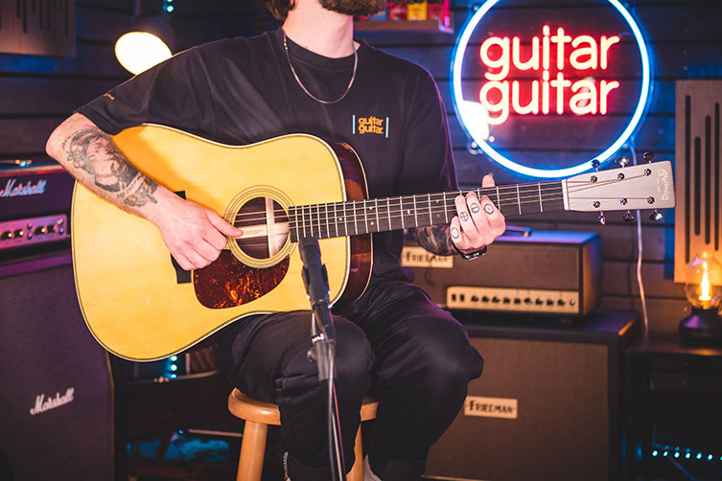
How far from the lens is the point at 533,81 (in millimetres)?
3145

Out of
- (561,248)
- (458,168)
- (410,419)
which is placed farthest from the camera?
(458,168)

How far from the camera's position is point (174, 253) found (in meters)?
1.93

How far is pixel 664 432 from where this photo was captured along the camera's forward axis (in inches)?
114

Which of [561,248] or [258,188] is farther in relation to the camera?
[561,248]

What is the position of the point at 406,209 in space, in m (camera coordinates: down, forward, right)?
(-0.07, 1.90, 0.11)

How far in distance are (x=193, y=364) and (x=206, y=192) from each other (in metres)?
1.26

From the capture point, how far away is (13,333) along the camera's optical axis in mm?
2201

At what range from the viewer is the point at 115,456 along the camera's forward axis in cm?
249

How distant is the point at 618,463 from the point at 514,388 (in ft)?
1.37

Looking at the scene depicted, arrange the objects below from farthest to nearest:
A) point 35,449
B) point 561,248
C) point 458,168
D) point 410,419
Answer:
1. point 458,168
2. point 561,248
3. point 35,449
4. point 410,419

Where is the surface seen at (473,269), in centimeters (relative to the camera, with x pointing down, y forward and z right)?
(10, 290, 40)

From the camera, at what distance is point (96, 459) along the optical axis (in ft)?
8.01

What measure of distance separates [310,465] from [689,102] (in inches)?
79.6

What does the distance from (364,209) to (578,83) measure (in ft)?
5.10

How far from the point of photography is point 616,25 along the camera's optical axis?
10.1 feet

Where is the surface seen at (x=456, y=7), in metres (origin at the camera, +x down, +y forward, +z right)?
(-0.97, 3.34, 0.40)

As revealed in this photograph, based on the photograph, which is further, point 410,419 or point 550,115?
point 550,115

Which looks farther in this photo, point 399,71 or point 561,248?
point 561,248

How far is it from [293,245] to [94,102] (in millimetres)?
647

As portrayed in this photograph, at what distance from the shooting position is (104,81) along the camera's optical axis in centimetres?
357

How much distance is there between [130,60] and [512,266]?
5.06ft

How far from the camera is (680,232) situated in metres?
2.99
